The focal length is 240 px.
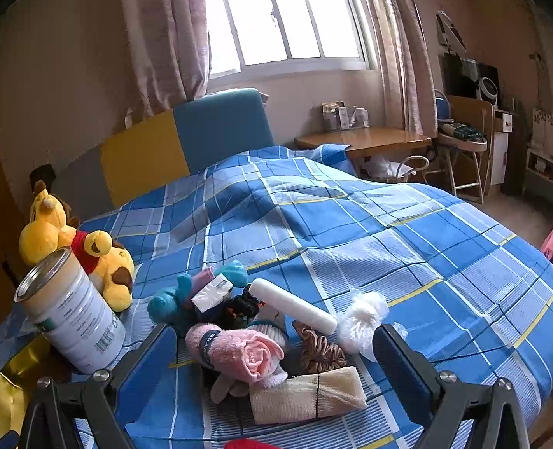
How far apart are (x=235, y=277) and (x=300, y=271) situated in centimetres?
10.4

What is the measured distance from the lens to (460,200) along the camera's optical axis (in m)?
0.443

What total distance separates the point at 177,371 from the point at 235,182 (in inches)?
19.08

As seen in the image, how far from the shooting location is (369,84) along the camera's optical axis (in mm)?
1249

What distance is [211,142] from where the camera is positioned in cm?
90.5

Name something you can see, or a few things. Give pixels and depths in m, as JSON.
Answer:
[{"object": "pink rolled towel", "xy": [237, 350], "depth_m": 0.168}, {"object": "yellow plush toy", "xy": [104, 262], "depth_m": 0.336}, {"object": "blue checked cover", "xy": [357, 247], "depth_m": 0.371}]

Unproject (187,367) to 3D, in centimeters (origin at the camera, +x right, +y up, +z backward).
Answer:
(-10.9, -17.0, -23.8)

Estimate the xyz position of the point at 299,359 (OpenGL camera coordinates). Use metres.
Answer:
(0.025, -0.145, -0.229)

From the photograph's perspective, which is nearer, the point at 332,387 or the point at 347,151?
the point at 332,387

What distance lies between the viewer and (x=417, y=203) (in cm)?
46.2

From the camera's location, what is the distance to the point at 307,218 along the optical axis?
18.66 inches

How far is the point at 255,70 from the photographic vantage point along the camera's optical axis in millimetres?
1110

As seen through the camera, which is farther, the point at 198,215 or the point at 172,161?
the point at 172,161

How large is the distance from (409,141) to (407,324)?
907 millimetres

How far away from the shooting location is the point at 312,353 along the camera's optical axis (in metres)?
0.211

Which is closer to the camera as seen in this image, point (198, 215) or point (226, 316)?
point (226, 316)

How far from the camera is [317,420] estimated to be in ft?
0.527

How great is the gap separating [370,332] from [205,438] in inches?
7.70
